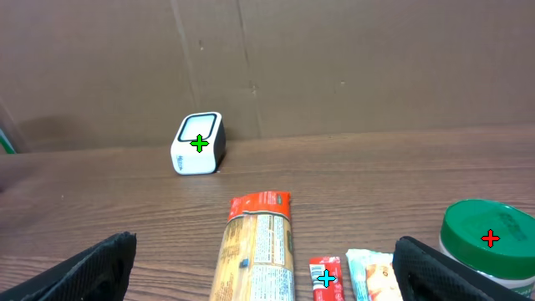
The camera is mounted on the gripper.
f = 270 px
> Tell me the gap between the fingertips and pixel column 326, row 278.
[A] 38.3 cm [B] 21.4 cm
B
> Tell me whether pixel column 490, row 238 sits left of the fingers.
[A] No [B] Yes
A
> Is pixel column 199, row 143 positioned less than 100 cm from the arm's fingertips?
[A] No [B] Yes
B
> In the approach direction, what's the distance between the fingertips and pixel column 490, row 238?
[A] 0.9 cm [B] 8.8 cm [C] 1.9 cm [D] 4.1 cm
B
